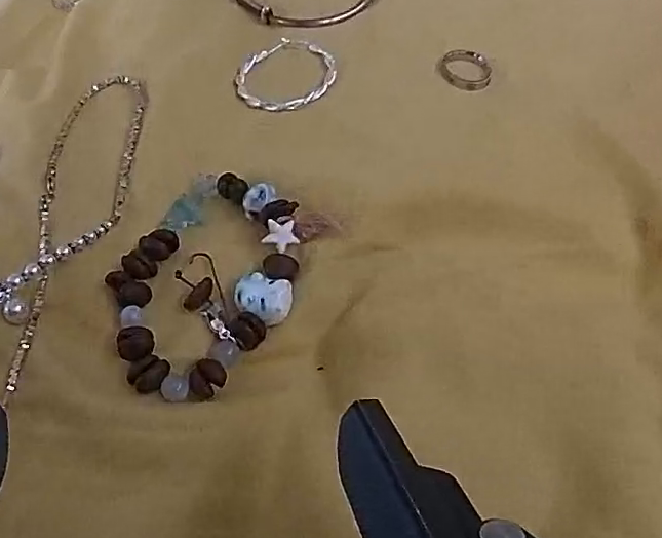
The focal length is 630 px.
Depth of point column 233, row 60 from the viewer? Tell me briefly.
Roughly 249mm.
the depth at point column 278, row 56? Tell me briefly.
It's roughly 249mm from the lens.
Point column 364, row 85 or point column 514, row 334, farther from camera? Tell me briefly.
I think point column 364, row 85.
